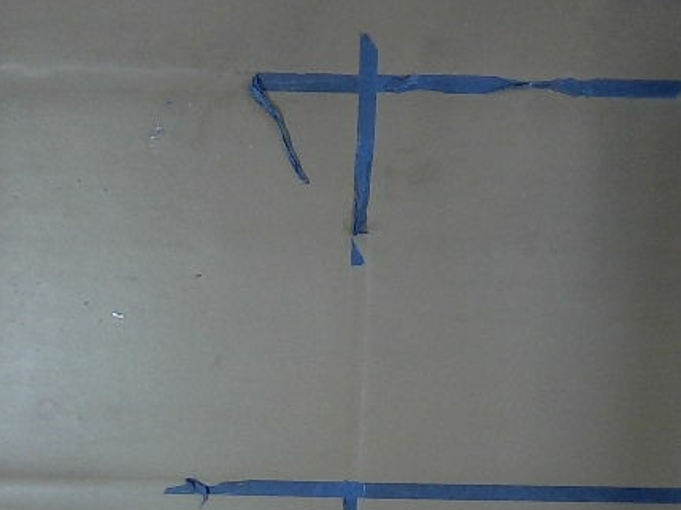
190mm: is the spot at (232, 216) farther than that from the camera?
yep
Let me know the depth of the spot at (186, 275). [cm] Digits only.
42.4
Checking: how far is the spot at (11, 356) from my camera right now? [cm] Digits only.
42.2
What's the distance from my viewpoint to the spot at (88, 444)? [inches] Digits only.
17.0
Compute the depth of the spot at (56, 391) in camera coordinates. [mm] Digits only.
426
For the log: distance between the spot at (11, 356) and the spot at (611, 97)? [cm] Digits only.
37.5
